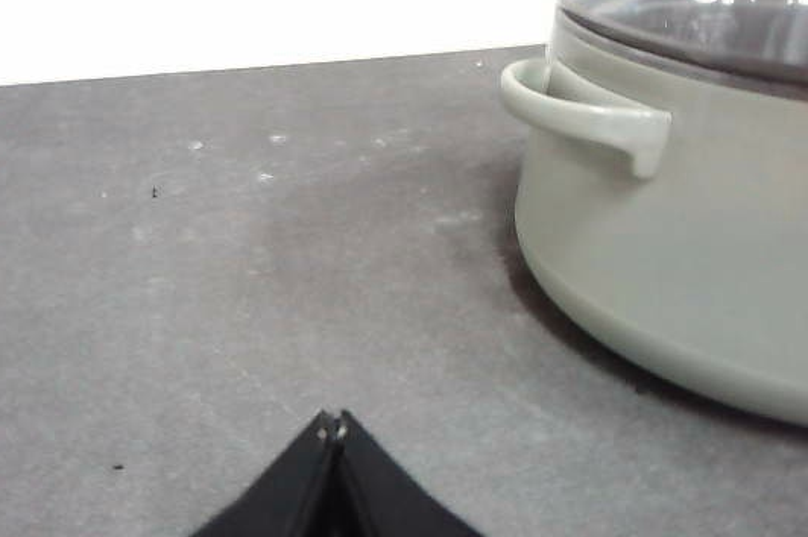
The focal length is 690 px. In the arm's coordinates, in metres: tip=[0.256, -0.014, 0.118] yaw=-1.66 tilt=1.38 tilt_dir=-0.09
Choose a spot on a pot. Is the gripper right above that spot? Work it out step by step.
Pot: at (662, 266)
Going straight down, the gripper lands: below the image
Gap right in the image ≈ 0.121 m
Gap up in the image ≈ 0.123 m
Image right, in the arm's axes = (cos(yaw), sin(yaw)) = (cos(-1.66), sin(-1.66)) = (-0.089, -0.996)
Image up, in the arm's axes = (-sin(yaw), cos(yaw)) = (0.996, -0.089)
Move = gap right · image right + gap up · image up = 0.121 · (-0.089, -0.996) + 0.123 · (0.996, -0.089) = (0.112, -0.131) m
Target = tip + move = (0.256, -0.014) + (0.112, -0.131) = (0.368, -0.145) m
Length of the move = √(0.112² + (-0.131)²) = 0.172 m
Lined up (within 0.02 m)? 0.172 ≥ 0.02, so no
